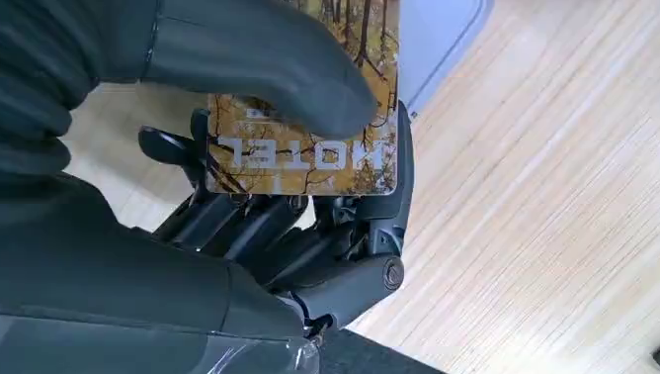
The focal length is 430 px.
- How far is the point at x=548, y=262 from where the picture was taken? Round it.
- Roughly 24 cm
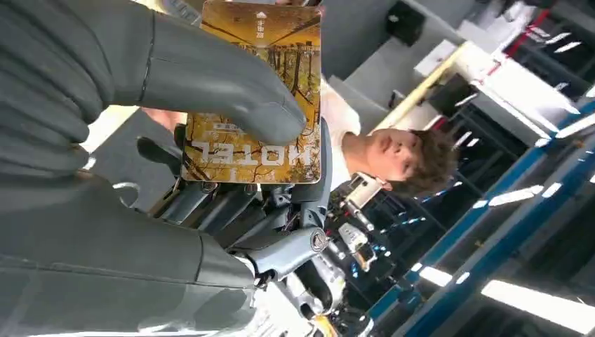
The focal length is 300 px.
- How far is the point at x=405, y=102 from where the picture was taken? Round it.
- Roughly 255 cm
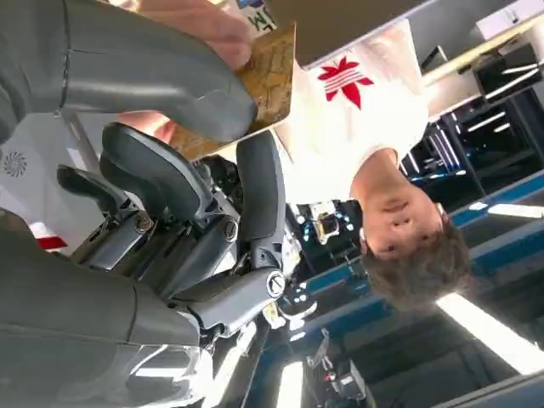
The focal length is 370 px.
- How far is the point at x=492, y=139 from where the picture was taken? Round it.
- Roughly 551 cm
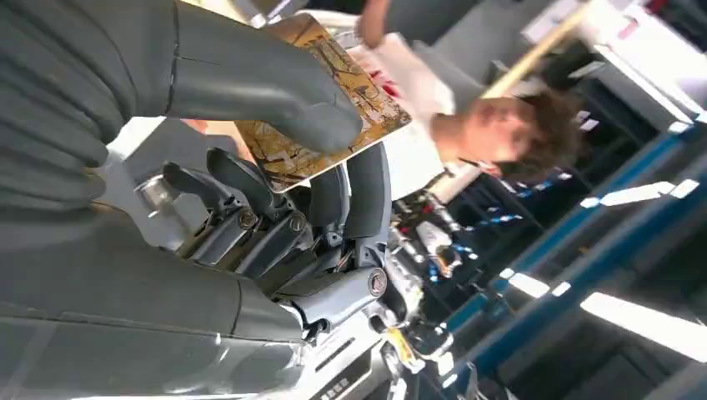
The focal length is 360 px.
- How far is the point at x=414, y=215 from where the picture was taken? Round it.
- Roughly 433 cm
